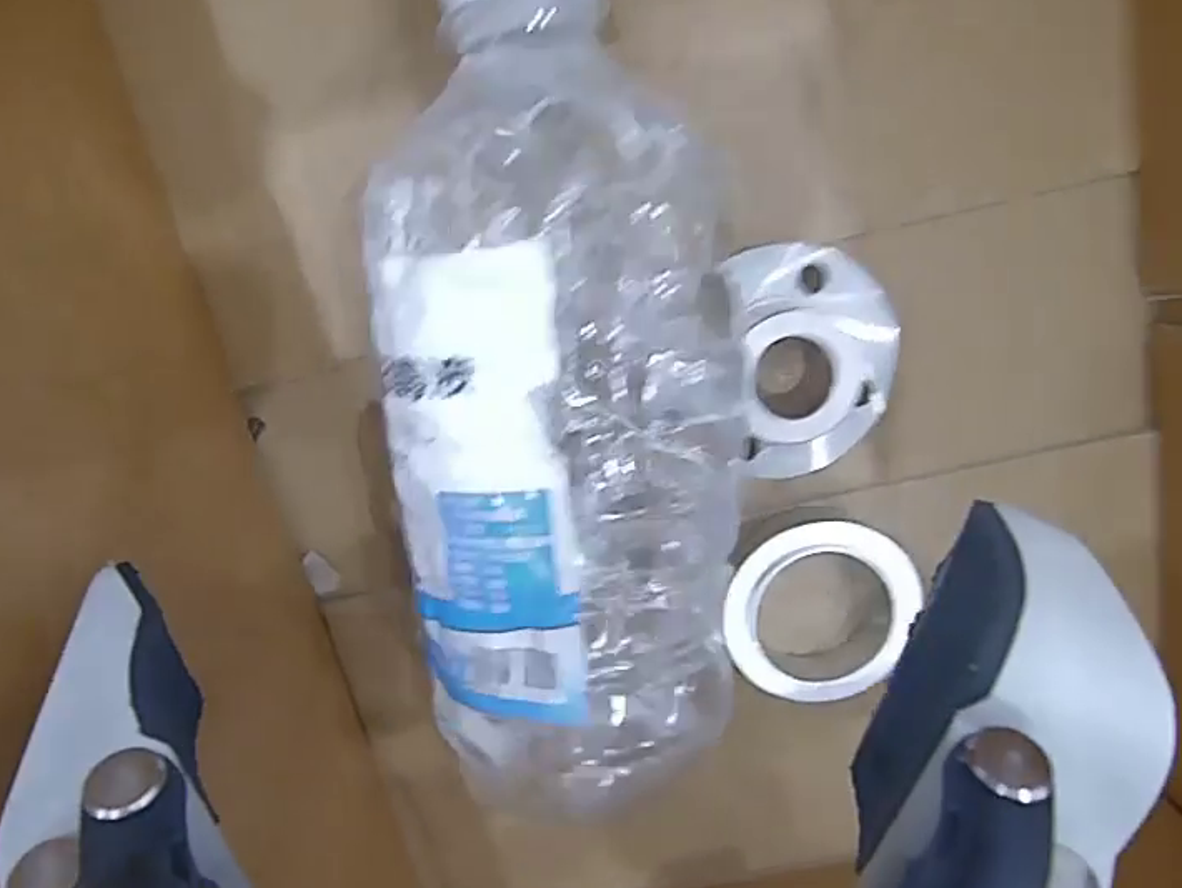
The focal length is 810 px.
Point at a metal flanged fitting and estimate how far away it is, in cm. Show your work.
Location: (818, 324)
Endpoints: (803, 243), (830, 463)
Span in the image = √((830 - 803)² + (463 - 243)²) = 222 px
Physical span ≈ 5.6 cm
Depth = focal length · physical span / span in the image = 810 · 5.6 / 222 = 20.4 cm
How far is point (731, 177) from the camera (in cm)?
19.8
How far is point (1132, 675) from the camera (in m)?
0.078
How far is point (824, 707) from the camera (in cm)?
23.7
